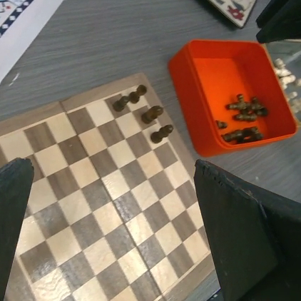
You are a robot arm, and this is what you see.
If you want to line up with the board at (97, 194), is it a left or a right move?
Left

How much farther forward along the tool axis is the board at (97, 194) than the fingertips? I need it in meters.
Approximately 0.075 meters

